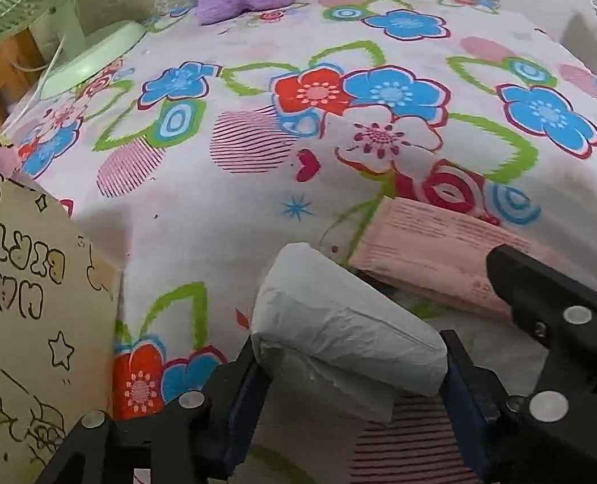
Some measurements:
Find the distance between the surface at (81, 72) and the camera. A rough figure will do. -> I'd say 33 centimeters.
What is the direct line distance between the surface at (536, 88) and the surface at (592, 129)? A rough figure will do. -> About 6 centimeters.
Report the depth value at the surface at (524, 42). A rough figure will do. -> It's roughly 25 centimeters from the lens.
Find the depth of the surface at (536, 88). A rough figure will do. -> 20 centimeters from the camera.
